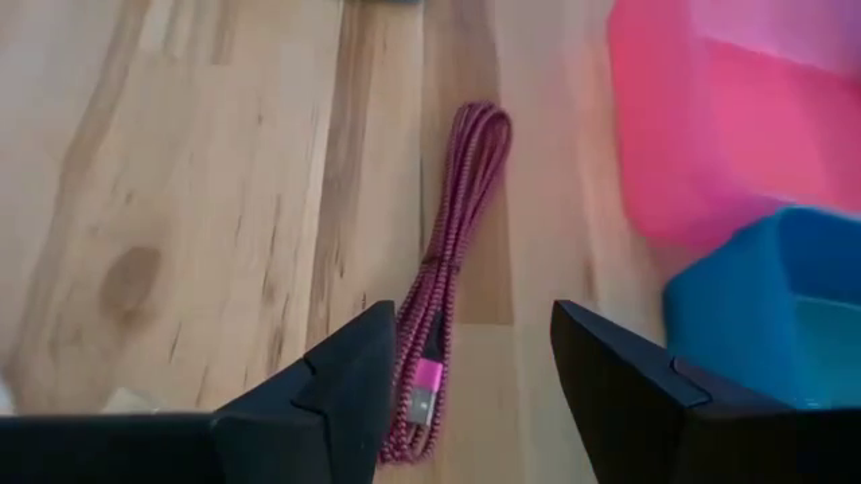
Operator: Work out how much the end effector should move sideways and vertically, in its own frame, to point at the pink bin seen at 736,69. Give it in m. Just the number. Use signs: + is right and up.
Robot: [0.20, 0.06]
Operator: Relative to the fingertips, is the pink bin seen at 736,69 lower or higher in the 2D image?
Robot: higher
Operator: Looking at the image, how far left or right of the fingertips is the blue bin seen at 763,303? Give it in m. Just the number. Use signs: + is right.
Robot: 0.11
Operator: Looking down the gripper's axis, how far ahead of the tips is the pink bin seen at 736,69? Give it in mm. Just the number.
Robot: 230
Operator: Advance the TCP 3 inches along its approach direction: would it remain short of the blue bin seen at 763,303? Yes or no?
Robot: no
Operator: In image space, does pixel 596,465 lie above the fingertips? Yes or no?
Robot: no
